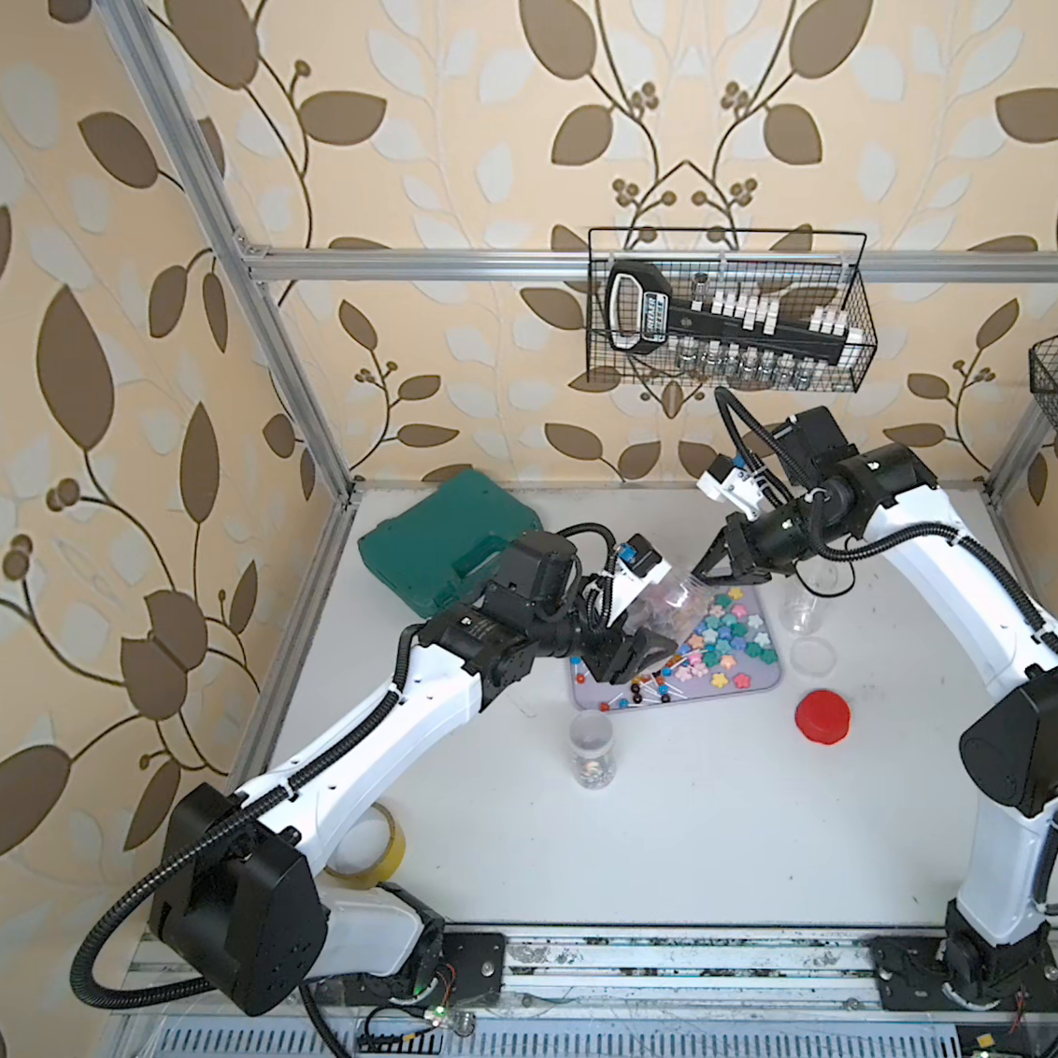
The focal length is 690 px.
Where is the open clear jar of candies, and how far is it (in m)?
(592, 736), 0.846 m
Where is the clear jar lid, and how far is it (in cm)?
(814, 657), 101.2 cm
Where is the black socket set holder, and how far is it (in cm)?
(743, 335), 84.9 cm
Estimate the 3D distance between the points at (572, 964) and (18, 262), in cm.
87.8
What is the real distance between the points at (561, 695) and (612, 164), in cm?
69.4
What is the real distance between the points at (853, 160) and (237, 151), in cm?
75.7
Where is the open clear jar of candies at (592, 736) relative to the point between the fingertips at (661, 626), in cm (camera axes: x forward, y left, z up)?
6.9, 8.2, -14.2
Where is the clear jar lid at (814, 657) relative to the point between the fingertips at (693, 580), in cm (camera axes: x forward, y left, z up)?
22.2, -20.0, -12.1
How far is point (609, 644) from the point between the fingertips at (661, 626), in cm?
10.5
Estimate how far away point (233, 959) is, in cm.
42.1
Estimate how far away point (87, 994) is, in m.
0.39
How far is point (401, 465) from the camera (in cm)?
122.8
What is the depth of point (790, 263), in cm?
91.0
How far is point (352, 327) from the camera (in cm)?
102.5
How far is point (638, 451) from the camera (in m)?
1.20
